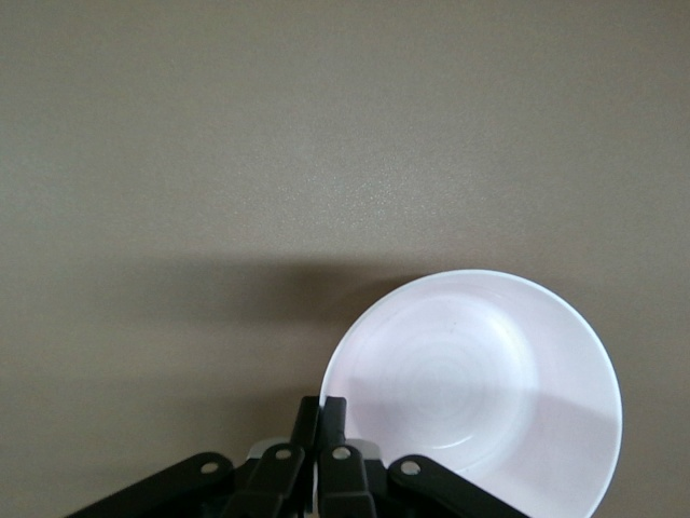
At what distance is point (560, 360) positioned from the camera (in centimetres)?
17.0

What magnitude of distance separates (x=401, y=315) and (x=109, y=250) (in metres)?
0.139

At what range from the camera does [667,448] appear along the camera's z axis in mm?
202

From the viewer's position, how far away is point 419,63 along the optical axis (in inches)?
7.35

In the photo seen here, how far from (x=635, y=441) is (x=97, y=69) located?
308mm

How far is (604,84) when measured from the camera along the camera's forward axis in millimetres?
187

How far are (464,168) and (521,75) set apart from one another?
49mm

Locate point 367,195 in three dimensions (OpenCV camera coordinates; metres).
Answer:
(0.009, -0.031, 0.191)

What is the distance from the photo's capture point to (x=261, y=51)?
0.611ft

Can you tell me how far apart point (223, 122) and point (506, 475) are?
198 mm

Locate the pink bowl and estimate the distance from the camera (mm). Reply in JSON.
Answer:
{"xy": [474, 378], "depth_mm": 192}

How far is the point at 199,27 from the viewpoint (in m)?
0.185

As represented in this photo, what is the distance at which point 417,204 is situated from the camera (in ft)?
0.629

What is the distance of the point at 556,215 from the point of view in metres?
0.192

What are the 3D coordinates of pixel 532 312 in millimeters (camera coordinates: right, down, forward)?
(75, 20, 169)
